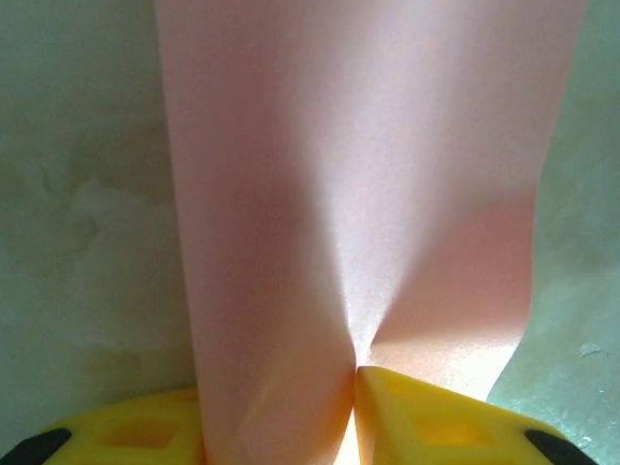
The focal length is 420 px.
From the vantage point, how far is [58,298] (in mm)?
62

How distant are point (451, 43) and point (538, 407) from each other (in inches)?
4.83

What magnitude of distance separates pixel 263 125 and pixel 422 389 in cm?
5.5

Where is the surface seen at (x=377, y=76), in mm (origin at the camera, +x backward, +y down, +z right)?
(-71, -26, 11)

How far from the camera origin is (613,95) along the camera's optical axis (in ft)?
0.32

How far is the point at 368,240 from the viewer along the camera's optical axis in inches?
3.25

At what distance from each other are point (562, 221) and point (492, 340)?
0.116 ft

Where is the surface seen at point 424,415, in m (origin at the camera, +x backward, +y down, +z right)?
(-0.072, 0.031, 0.019)

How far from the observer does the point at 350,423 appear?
0.316 feet

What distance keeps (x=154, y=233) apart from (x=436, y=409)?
55 mm

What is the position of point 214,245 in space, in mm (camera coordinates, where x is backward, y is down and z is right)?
(-69, 2, -16)

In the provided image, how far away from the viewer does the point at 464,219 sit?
0.09 m

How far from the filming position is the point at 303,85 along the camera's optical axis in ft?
0.22

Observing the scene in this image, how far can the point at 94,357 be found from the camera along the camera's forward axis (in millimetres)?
68

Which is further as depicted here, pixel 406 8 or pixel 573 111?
pixel 573 111

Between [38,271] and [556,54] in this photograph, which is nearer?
[38,271]

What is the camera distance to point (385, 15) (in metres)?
0.07

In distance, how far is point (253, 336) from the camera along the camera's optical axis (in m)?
0.07

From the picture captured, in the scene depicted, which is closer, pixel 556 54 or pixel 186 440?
pixel 186 440

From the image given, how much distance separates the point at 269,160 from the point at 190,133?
1.3 cm
